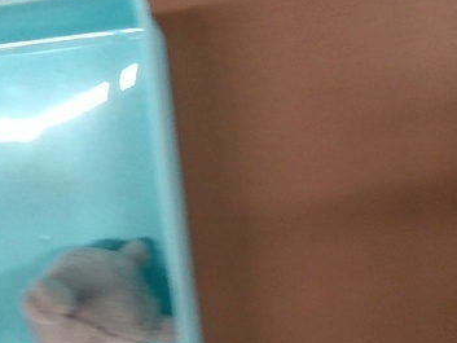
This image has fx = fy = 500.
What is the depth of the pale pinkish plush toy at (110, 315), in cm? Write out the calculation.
Actual size ≈ 8.3 cm
Edge pixels: (38, 342), (155, 299)
Apparent size = √((155 − 38)² + (342 − 299)²) = 125 px
Distance = focal length × actual size / apparent size = 500 × 8.3 / 125 = 33.2 cm
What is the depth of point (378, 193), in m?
0.373
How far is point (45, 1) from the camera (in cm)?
26.5
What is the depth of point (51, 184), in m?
0.384
